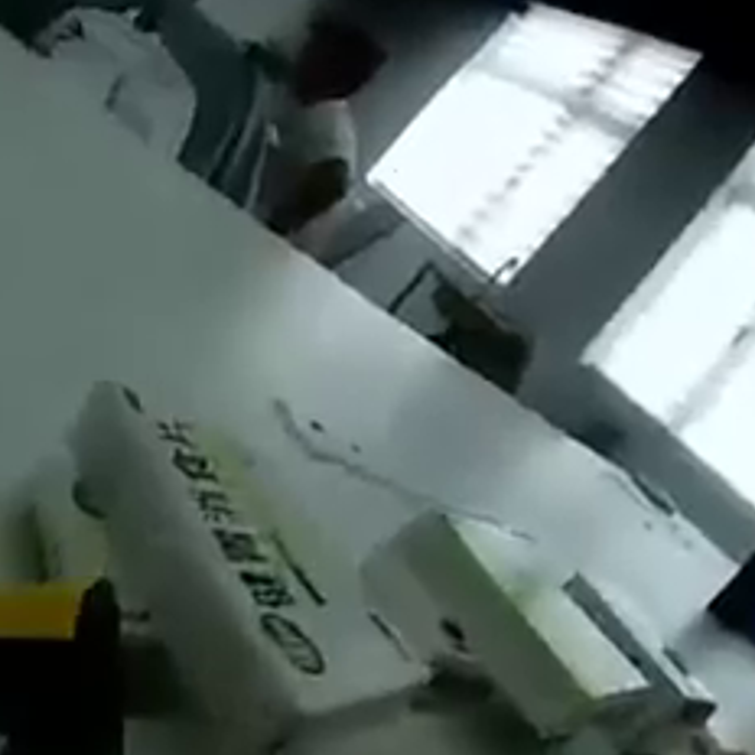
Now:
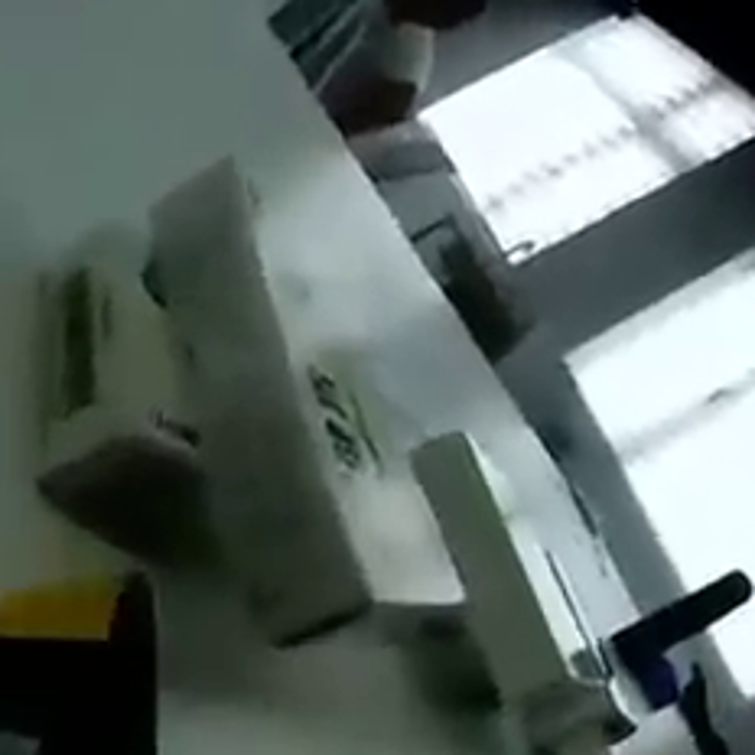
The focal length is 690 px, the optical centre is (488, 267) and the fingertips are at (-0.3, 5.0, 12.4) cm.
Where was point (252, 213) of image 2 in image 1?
[145, 421]
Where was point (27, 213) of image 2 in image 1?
out of view
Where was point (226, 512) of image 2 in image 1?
[187, 669]
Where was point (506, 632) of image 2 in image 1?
[529, 680]
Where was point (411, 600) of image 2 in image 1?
[378, 695]
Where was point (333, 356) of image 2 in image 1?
[301, 474]
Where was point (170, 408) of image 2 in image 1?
[126, 599]
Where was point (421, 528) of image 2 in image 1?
[381, 641]
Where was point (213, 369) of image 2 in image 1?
[149, 554]
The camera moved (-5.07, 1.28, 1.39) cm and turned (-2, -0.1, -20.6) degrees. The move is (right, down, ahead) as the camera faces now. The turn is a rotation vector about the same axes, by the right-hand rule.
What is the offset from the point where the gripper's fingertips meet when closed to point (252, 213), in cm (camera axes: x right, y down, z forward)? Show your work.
In image 1: (145, 421)
Lens distortion: too large to triangulate
Depth by eye ≈ 16.9 cm
Right of the camera ≈ -6.1 cm
Down from the camera ≈ -1.4 cm
From the fingertips = (right, down, depth) - fingertips = (-6.1, -1.4, 16.9) - (-0.3, 5.0, 12.4) = (-5.8, -6.4, 4.5) cm
Between the fingers? no
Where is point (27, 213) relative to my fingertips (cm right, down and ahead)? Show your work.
In image 1: out of view, so can't triangulate
Depth by eye ≈ 16.5 cm
Right of the camera ≈ -13.2 cm
Down from the camera ≈ -1.6 cm
From the fingertips = (right, down, depth) - fingertips = (-13.2, -1.6, 16.5) - (-0.3, 5.0, 12.4) = (-12.9, -6.6, 4.1) cm
Between the fingers? no
